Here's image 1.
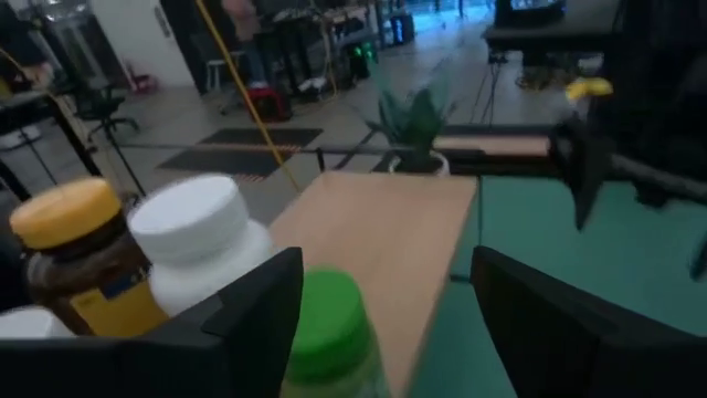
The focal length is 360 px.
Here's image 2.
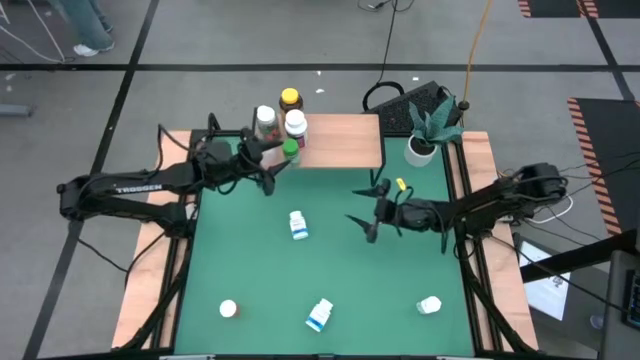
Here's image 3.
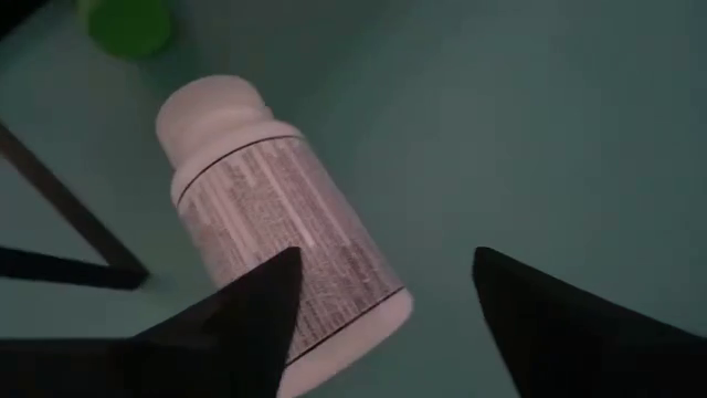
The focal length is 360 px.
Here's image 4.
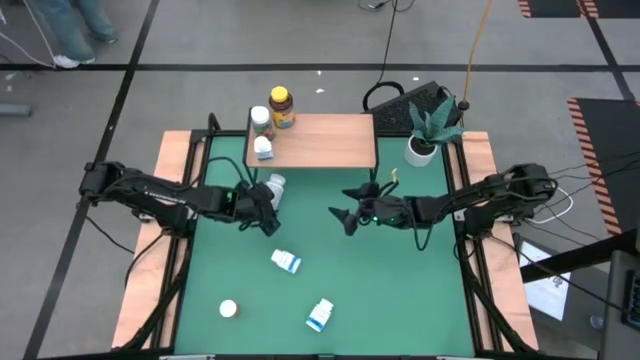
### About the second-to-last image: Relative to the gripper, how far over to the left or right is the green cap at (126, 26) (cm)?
14.4 centimeters to the left

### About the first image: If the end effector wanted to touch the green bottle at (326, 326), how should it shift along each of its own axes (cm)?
2.2 centimeters to the left; 3.7 centimeters down; 1.6 centimeters forward

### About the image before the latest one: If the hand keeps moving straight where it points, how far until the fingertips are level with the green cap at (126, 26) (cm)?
13.0 centimeters

